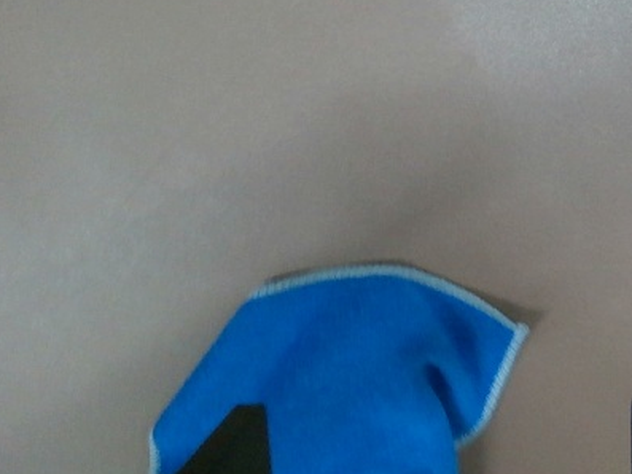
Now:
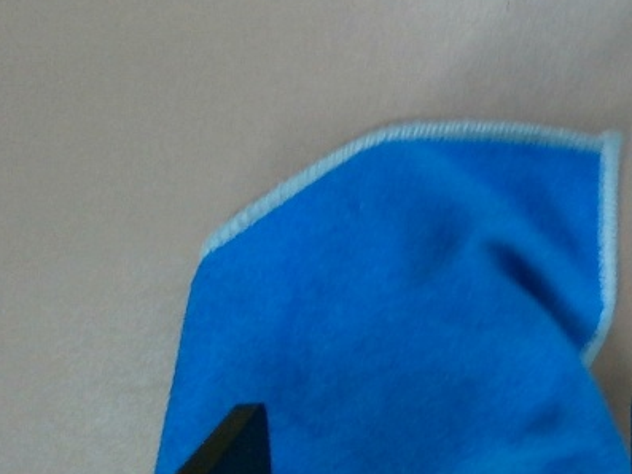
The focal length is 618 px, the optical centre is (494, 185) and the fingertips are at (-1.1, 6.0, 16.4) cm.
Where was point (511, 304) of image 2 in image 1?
[426, 397]
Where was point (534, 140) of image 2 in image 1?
[478, 307]
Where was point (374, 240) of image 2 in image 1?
[361, 333]
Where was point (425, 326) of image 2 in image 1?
[371, 395]
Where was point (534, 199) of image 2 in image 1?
[464, 339]
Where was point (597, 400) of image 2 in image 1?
[454, 473]
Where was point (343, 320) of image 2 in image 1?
[322, 372]
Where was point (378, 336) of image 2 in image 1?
[339, 388]
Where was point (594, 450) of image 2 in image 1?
out of view
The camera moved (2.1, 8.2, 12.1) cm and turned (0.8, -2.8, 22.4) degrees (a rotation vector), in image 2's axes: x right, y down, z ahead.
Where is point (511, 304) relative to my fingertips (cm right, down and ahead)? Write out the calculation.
In image 1: (426, 397)
Lens distortion: small
With the camera's turn undone = (426, 397) rotated by (-0.8, 2.8, -22.4) degrees = (543, 410)
Shift in y = 410 − 304 = 106 px
Pixels from centre = 410 − 185 = 225 px
Depth = (focal length × move down − pixels from centre × move ahead) / shift = (618 × 8.2 − 225 × 12.1) / 106 = (5067.6 − 2722.5) / 106 = 2345.1 / 106 = 22.1 cm
Right of the camera = (x − centre x) × depth / focal length = (511 − 494) × 22.1 / 618 = 0.6 cm
Down from the camera = (y − centre y) × depth / focal length = (304 − 185) × 22.1 / 618 = 4.3 cm
Offset = (right, down, depth) − fingertips = (0.6, 4.3, 22.1) − (-1.1, 6.0, 16.4) = (1.7, -1.7, 5.7) cm
If I closed now, would that point be between the fingertips? no
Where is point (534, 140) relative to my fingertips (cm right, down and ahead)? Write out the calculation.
In image 1: (478, 307)
Lens distortion: small
With the camera's turn undone = (478, 307) rotated by (-0.8, 2.8, -22.4) degrees = (557, 307)
Shift in y = 307 − 140 = 167 px
Pixels from centre = 307 − 185 = 122 px
Depth = (focal length × move down − pixels from centre × move ahead) / shift = (618 × 8.2 − 122 × 12.1) / 167 = (5067.6 − 1476.2) / 167 = 3591.4 / 167 = 21.5 cm
Right of the camera = (x − centre x) × depth / focal length = (534 − 494) × 21.5 / 618 = 1.4 cm
Down from the camera = (y − centre y) × depth / focal length = (140 − 185) × 21.5 / 618 = -1.6 cm
Offset = (right, down, depth) − fingertips = (1.4, -1.6, 21.5) − (-1.1, 6.0, 16.4) = (2.5, -7.6, 5.1) cm
If I closed now, would that point be between the fingertips? no
